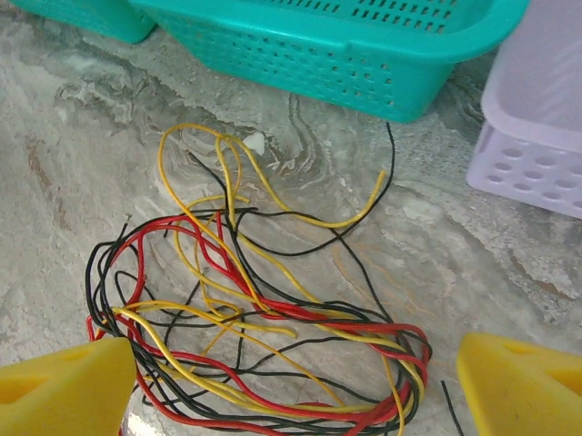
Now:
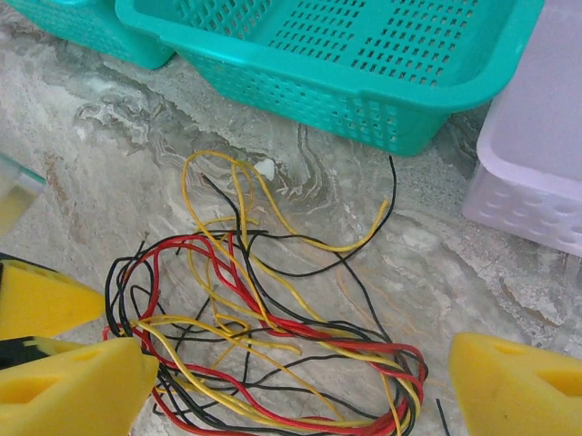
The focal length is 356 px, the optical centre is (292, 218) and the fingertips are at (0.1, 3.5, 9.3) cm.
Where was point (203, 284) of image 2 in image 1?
[191, 267]
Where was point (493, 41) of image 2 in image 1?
out of view
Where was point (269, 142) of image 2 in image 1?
[258, 114]
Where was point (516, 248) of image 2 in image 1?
[527, 217]
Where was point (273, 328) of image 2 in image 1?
[266, 311]
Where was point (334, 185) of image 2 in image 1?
[328, 157]
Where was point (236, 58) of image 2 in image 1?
[216, 17]
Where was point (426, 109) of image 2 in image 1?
[426, 61]
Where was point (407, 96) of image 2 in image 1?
[404, 46]
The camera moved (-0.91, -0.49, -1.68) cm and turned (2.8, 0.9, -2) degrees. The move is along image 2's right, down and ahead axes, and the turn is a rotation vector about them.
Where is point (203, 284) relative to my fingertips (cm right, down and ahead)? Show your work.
In image 1: (191, 267)
Lens distortion: small
Corrected for the turn = (191, 267) rotated by (-2.8, -0.9, 2) degrees = (182, 281)
Disparity in x = 182 - 203 = -21 px
Pixels from centre = 182 - 292 = -110 px
Depth = (focal length * move right - pixels from centre * move ahead) / disparity = (356 * (-0.91) - (-110) * (-1.68)) / (-21) = (-323.96 - 184.8) / (-21) = -508.76 / (-21) = 24.2 cm
Right of the camera = (x - centre x) * depth / focal length = (203 - 292) * 24.2 / 356 = -6.0 cm
Down from the camera = (y - centre y) * depth / focal length = (284 - 218) * 24.2 / 356 = 4.5 cm
Offset = (right, down, depth) - fingertips = (-6.0, 4.5, 24.2) - (0.1, 3.5, 9.3) = (-6.1, 1.0, 14.9) cm
Between the fingers? no
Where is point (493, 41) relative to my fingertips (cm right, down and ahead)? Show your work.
In image 1: out of view, so can't triangulate
Estimated depth: about 19.3 cm
Right of the camera = (x - centre x) * depth / focal length = (493 - 292) * 19.3 / 356 = 10.9 cm
Down from the camera = (y - centre y) * depth / focal length = (41 - 218) * 19.3 / 356 = -9.6 cm
Offset = (right, down, depth) - fingertips = (10.9, -9.6, 19.3) - (0.1, 3.5, 9.3) = (10.8, -13.1, 10.0) cm
Between the fingers? no
